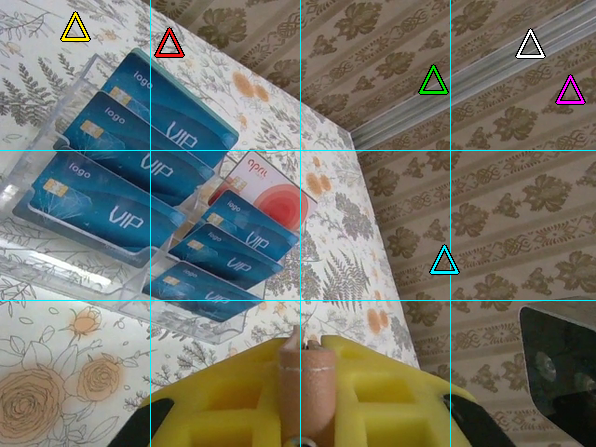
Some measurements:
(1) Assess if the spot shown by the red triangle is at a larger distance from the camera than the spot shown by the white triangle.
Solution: No
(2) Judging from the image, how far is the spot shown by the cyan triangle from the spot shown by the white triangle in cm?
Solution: 42.0 cm
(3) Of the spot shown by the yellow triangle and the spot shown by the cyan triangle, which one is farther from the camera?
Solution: The spot shown by the cyan triangle
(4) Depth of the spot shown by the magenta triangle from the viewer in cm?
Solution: 62.1 cm
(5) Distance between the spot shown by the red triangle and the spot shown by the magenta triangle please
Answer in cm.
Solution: 65.1 cm
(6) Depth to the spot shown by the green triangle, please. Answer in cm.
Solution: 71.3 cm
